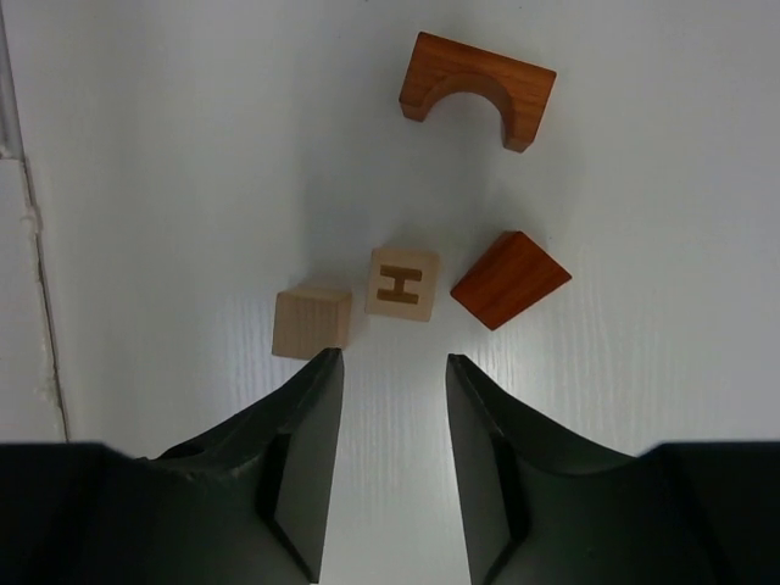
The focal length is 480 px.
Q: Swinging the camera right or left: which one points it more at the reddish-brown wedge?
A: right
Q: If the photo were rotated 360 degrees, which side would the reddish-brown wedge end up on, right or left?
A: right
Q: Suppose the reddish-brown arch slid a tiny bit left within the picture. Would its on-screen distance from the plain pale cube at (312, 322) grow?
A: no
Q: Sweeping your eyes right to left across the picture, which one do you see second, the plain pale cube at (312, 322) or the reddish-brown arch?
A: the plain pale cube
